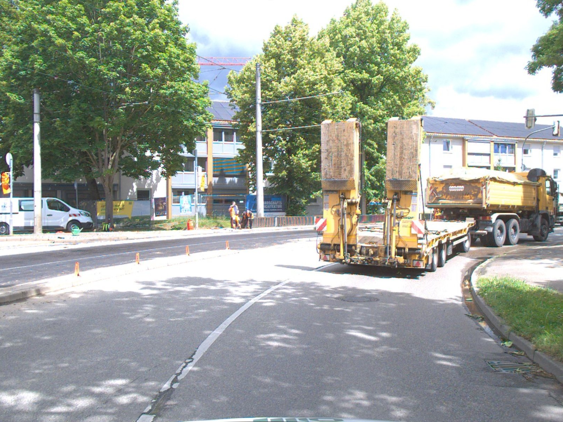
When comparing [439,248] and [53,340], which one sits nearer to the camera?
[53,340]

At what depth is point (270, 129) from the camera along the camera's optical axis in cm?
4217

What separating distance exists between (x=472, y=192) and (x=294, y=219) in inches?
663

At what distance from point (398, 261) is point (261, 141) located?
2986 centimetres

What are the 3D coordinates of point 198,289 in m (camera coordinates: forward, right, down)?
(10.61, -1.54, 1.40)

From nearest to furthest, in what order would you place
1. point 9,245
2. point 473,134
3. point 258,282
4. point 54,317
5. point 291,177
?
point 54,317, point 258,282, point 9,245, point 291,177, point 473,134

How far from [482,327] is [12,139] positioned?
34.2 m

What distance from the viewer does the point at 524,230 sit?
26.6 m

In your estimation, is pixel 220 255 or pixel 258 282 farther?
pixel 220 255

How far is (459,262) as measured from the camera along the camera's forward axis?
17.0 meters

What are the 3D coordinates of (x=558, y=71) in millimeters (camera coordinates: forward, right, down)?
(27543, 13315, -6358)

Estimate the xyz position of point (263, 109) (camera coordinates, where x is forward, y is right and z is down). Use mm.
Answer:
(41146, -1342, -7039)

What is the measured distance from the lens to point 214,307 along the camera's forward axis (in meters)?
8.72

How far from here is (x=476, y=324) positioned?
794cm

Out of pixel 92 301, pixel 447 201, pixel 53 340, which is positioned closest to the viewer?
pixel 53 340

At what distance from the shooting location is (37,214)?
91.0ft

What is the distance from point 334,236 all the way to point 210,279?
10.2 ft

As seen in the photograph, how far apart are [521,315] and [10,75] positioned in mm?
27550

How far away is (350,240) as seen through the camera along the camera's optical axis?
42.8ft

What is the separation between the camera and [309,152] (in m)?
40.3

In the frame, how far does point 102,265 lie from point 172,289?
15.6ft

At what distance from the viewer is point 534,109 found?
101 ft

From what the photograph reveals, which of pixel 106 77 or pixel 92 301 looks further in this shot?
pixel 106 77
